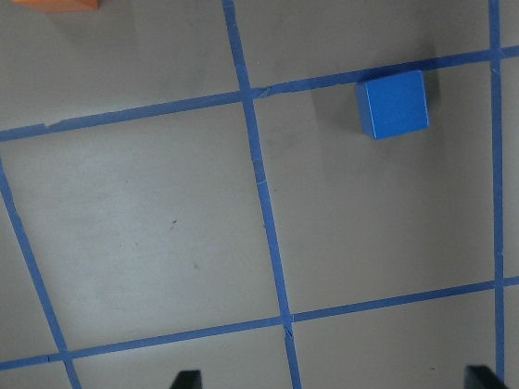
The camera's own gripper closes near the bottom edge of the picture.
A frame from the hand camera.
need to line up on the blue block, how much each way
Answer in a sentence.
Move the gripper 6.7 cm right and 13.6 cm up.

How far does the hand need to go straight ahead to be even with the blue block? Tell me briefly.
Looks like 22.3 cm.

